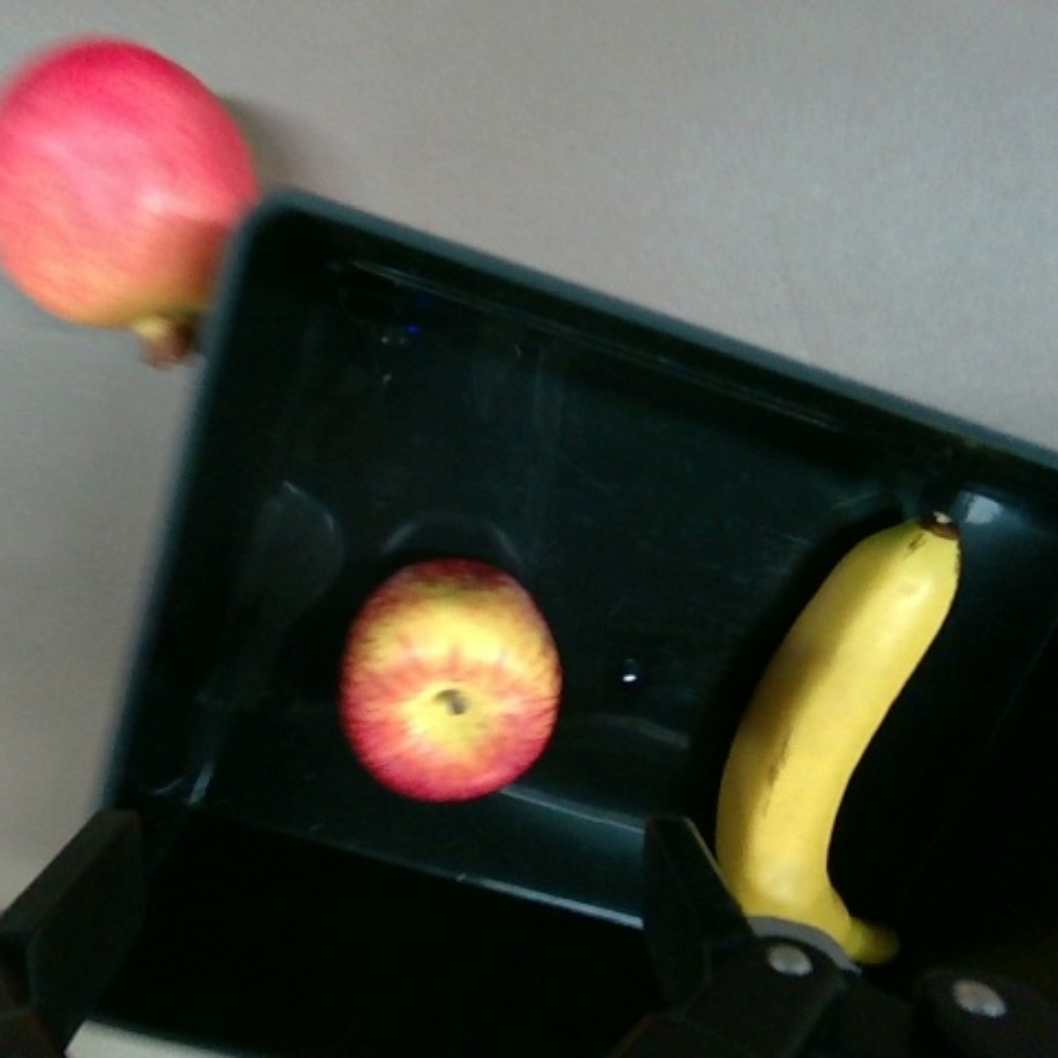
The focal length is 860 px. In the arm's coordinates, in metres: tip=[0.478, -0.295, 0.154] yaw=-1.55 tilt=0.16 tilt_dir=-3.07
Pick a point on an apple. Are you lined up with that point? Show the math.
Apple: at (450, 666)
Going straight down, the gripper lands at: (407, 671)
Error right in the picture ≈ 0.013 m
Error up in the picture ≈ 0.002 m
Picture right, in the arm's axes = (cos(yaw), sin(yaw)) = (cos(-1.55), sin(-1.55)) = (0.021, -1.000)
Picture up, in the arm's axes = (-sin(yaw), cos(yaw)) = (1.000, 0.021)
Move = error right × picture right + error up × picture up = 0.013 × (0.021, -1.000) + 0.002 × (1.000, 0.021) = (0.002, -0.013) m
Target = tip + move = (0.478, -0.295) + (0.002, -0.013) = (0.480, -0.308) m
Distance to move = √(0.002² + (-0.013)²) = 0.013 m
Lined up (within 0.02 m)? 0.013 < 0.02, so yes
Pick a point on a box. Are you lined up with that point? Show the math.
Box: at (411, 395)
Going straight down, the gripper lands at: (407, 671)
Error right in the picture ≈ 0.003 m
Error up in the picture ≈ 0.076 m
Picture right, in the arm's axes = (cos(yaw), sin(yaw)) = (cos(-1.55), sin(-1.55)) = (0.021, -1.000)
Picture up, in the arm's axes = (-sin(yaw), cos(yaw)) = (1.000, 0.021)
Move = error right × picture right + error up × picture up = 0.003 × (0.021, -1.000) + 0.076 × (1.000, 0.021) = (0.076, -0.001) m
Target = tip + move = (0.478, -0.295) + (0.076, -0.001) = (0.554, -0.296) m
Distance to move = √(0.076² + (-0.001)²) = 0.076 m
Lined up (within 0.02 m)? 0.076 ≥ 0.02, so no
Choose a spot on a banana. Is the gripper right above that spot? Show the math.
Banana: at (867, 627)
Going straight down, the gripper lands at: (407, 671)
Error right in the picture ≈ 0.154 m
Error up in the picture ≈ -0.002 m
Picture right, in the arm's axes = (cos(yaw), sin(yaw)) = (cos(-1.55), sin(-1.55)) = (0.021, -1.000)
Picture up, in the arm's axes = (-sin(yaw), cos(yaw)) = (1.000, 0.021)
Move = error right × picture right + error up × picture up = 0.154 × (0.021, -1.000) + (-0.002) × (1.000, 0.021) = (0.001, -0.154) m
Target = tip + move = (0.478, -0.295) + (0.001, -0.154) = (0.479, -0.449) m
Distance to move = √(0.001² + (-0.154)²) = 0.154 m
Lined up (within 0.02 m)? 0.154 ≥ 0.02, so no
